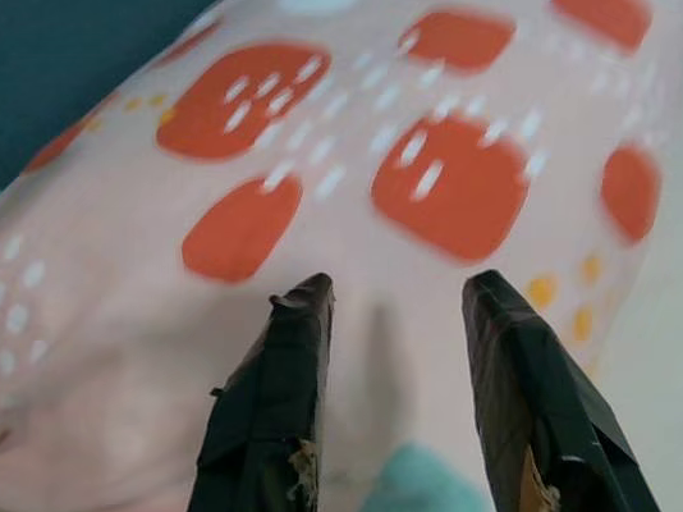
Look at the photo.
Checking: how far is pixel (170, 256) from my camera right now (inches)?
8.5 inches

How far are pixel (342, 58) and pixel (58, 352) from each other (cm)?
18.6 centimetres

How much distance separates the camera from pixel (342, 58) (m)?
0.258 metres

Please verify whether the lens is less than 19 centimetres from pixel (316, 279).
yes

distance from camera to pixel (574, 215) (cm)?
23.0 centimetres

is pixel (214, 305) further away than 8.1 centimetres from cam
yes

